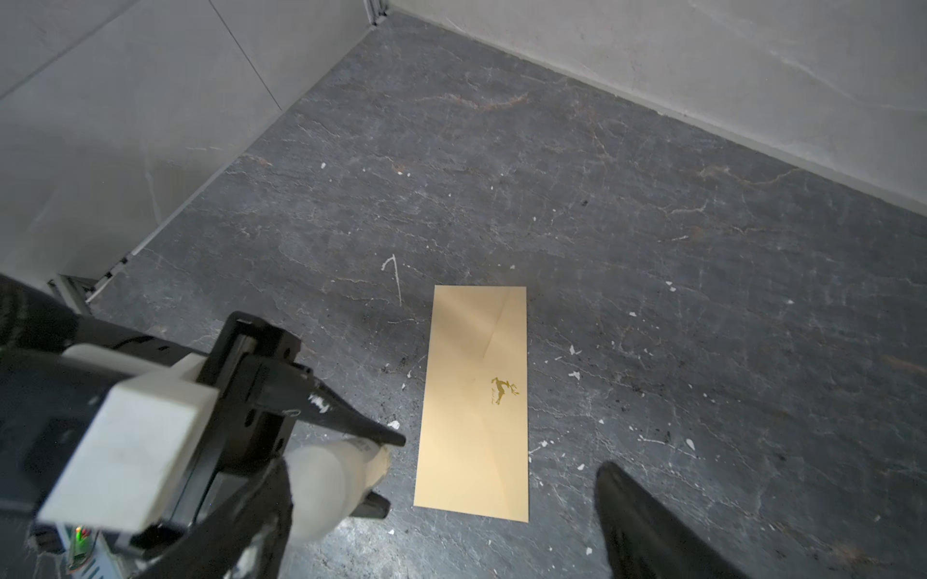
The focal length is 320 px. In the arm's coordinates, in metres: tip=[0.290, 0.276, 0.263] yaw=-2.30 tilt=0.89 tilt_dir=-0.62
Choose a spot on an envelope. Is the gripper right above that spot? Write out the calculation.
Envelope: at (471, 477)
Spot straight below the gripper: (476, 451)
Error right in the image ≈ -0.006 m
Error up in the image ≈ -0.022 m
Image right, in the arm's axes = (cos(yaw), sin(yaw)) = (cos(-2.30), sin(-2.30)) = (-0.666, -0.746)
Image up, in the arm's axes = (-sin(yaw), cos(yaw)) = (0.746, -0.666)
Move = error right * image right + error up * image up = -0.006 * (-0.666, -0.746) + (-0.022) * (0.746, -0.666) = (-0.012, 0.019) m
Goal = tip + move = (0.290, 0.276) + (-0.012, 0.019) = (0.278, 0.295) m
Distance to move = sqrt((-0.012)^2 + 0.019^2) = 0.022 m
Lined up (within 0.02 m)? 0.022 >= 0.02, so no
